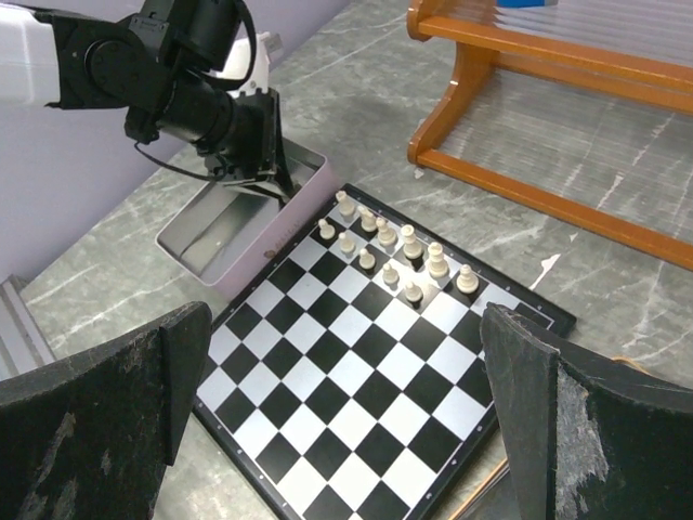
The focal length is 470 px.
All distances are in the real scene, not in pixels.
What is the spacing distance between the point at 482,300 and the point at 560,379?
342 millimetres

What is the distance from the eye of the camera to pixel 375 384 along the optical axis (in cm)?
41.2

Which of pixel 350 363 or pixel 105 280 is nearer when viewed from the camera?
pixel 350 363

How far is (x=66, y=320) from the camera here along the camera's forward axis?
0.577 m

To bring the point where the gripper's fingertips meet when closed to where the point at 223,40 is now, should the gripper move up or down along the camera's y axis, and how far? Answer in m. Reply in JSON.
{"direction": "up", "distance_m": 0.201}

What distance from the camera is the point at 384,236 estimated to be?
0.476m

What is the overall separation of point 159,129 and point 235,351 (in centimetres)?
21.8

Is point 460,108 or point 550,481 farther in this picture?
point 460,108

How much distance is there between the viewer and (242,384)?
45.0 centimetres

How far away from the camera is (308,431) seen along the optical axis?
40.8 cm

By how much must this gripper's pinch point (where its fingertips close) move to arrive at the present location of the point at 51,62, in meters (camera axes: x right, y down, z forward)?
(-0.184, -0.142, 0.148)

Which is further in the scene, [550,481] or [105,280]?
[105,280]

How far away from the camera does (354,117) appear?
2.009 feet

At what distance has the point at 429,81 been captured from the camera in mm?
607

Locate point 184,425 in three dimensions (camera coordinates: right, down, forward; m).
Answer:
(-0.045, 0.046, 0.131)

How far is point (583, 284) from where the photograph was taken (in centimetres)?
42.0

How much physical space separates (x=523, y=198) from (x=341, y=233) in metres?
0.185

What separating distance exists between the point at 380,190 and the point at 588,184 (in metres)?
0.219

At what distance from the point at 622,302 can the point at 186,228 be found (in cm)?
46.4

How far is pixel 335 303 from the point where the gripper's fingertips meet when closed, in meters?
0.315

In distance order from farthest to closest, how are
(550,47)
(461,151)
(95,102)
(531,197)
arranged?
(461,151) > (531,197) > (550,47) > (95,102)

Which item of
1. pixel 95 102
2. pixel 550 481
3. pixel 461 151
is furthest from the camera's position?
pixel 461 151

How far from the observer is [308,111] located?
64.5 centimetres

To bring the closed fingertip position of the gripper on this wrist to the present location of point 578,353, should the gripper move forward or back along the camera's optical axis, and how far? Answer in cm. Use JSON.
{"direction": "back", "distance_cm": 5.3}

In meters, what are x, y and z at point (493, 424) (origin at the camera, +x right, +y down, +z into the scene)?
(0.117, 0.131, 0.370)

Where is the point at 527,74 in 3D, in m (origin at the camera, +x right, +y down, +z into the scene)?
(0.219, -0.224, 0.555)

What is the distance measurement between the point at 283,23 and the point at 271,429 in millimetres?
586
